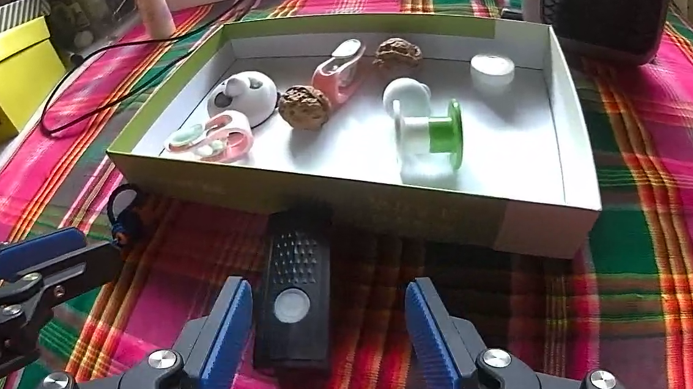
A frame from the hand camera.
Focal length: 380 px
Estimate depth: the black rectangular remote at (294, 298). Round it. about 0.13 m
